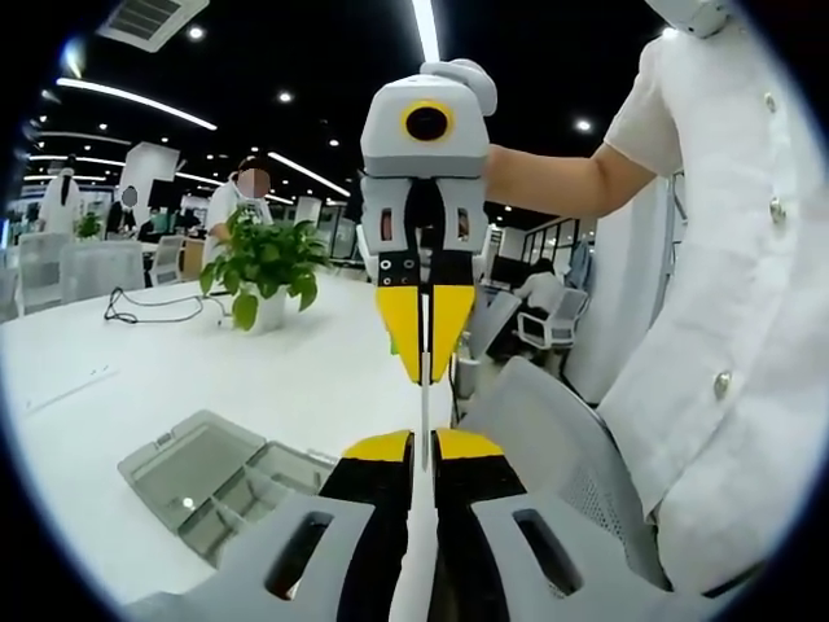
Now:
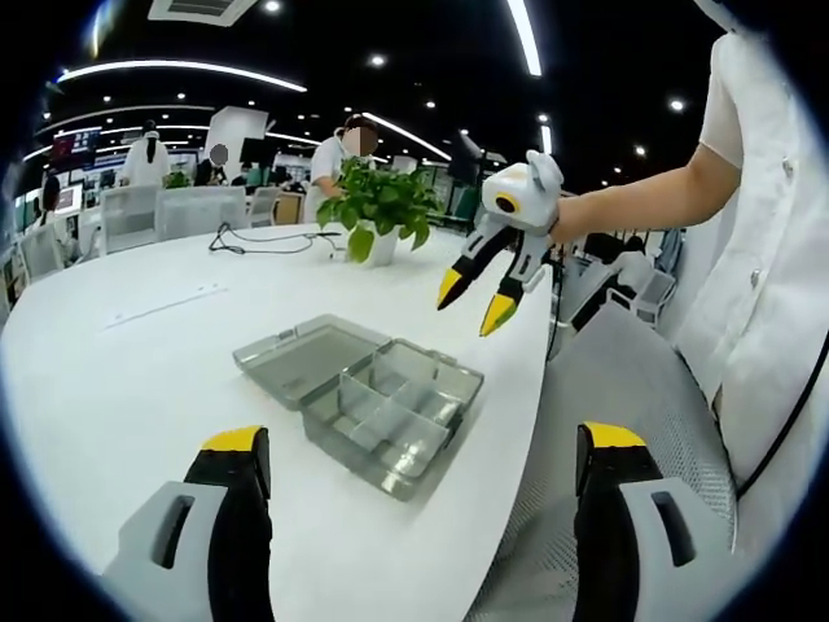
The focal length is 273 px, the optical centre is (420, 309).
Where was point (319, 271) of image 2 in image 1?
[206, 343]
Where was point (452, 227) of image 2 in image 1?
[353, 270]
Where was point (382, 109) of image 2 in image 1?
[287, 149]
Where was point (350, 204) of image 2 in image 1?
[232, 265]
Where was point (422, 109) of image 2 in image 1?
[326, 148]
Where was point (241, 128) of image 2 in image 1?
[153, 168]
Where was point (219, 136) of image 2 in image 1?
[132, 175]
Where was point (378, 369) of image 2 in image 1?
[255, 481]
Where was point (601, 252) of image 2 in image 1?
[509, 277]
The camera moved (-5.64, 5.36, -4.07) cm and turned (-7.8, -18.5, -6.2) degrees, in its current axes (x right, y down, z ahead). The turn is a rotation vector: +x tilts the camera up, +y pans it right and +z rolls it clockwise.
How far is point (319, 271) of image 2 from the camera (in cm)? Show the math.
In image 1: (206, 343)
Lens distortion: too large to triangulate
Depth ≈ 63.3 cm
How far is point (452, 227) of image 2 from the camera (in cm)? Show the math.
In image 1: (353, 270)
Lens distortion: small
Without the rotation = (353, 270) rotated by (7.8, 18.5, 6.2) degrees = (448, 230)
Shift in x = 448 - 452 = -4 px, too small to triangulate
Depth ≈ 210.6 cm
